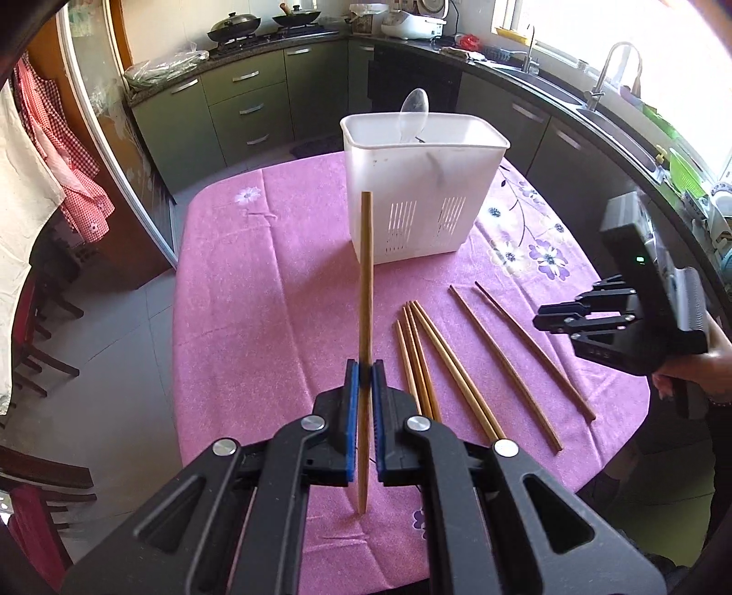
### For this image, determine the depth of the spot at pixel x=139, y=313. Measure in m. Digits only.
1.059

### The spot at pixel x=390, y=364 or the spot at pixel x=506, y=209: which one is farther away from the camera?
spot at pixel x=506, y=209

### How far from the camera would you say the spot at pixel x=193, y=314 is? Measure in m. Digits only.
0.287

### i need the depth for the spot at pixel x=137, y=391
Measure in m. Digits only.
0.875

